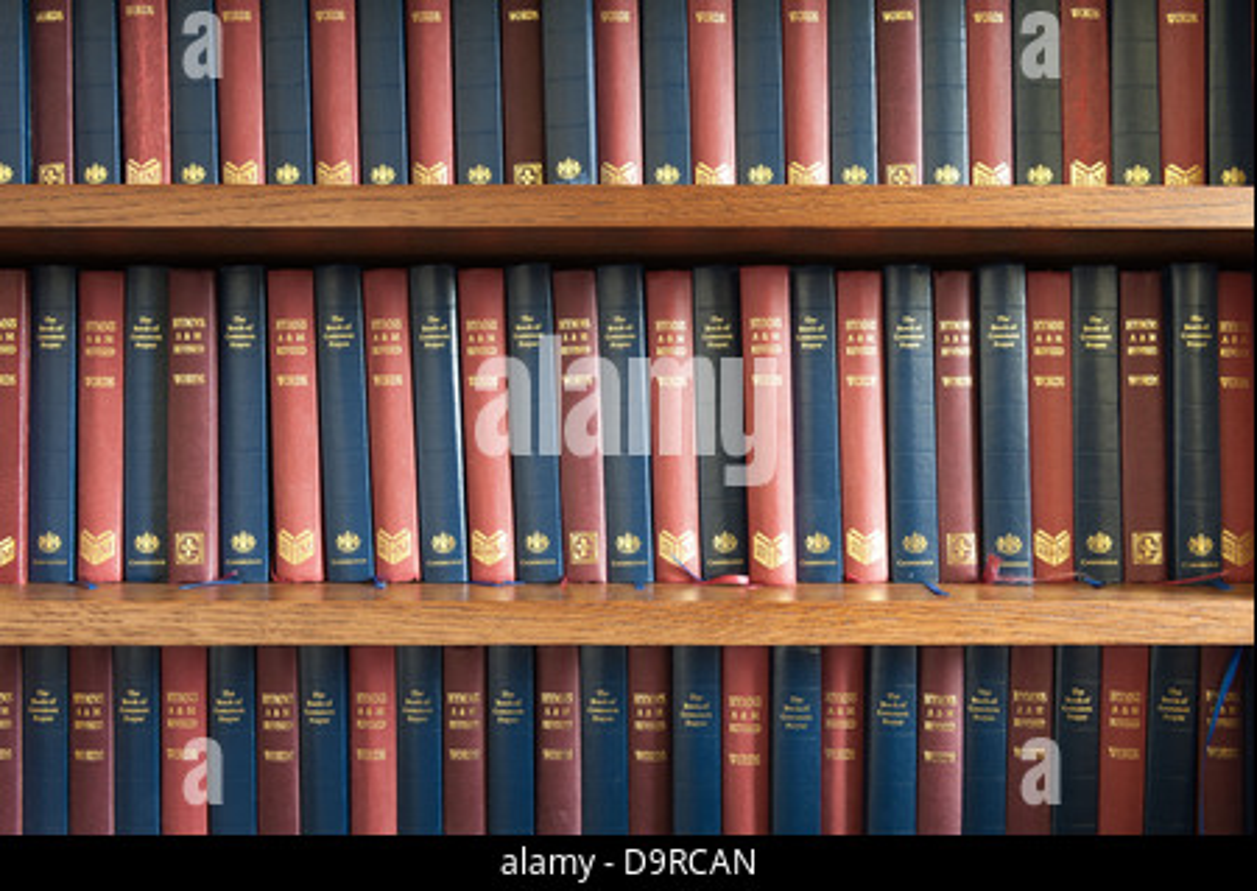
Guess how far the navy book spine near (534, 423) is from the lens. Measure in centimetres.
around 76.1 centimetres
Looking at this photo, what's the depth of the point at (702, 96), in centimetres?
around 74.7 centimetres
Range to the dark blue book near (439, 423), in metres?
around 0.759 metres
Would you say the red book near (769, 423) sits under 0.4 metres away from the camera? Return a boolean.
false
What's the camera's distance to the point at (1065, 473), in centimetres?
around 75.9 centimetres
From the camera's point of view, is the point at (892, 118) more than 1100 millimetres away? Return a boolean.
false
